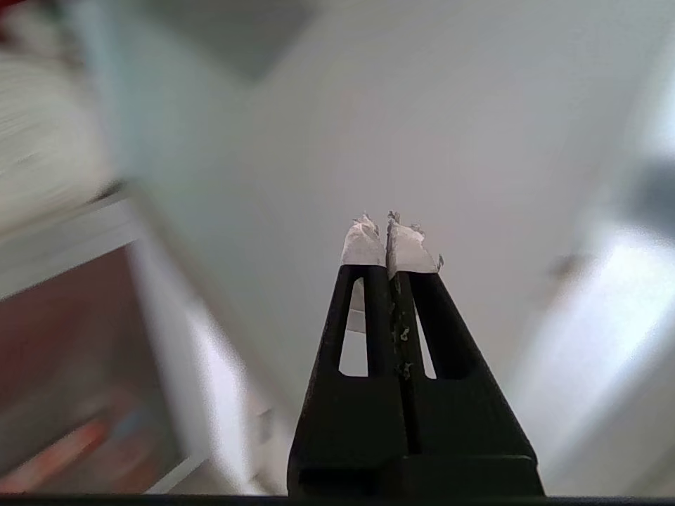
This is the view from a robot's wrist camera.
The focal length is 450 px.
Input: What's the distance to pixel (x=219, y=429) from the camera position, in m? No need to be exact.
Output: 1.02 meters.
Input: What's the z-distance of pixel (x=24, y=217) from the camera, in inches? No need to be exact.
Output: It's 23 inches away.
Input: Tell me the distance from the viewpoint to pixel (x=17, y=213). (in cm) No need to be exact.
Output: Roughly 58 centimeters from the viewpoint.
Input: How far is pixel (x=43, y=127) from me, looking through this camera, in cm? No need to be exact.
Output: 56 centimeters from the camera.
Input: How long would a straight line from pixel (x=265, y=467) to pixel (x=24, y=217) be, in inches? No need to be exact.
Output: About 29 inches, straight-line.
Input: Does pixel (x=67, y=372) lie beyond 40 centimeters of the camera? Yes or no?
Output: yes
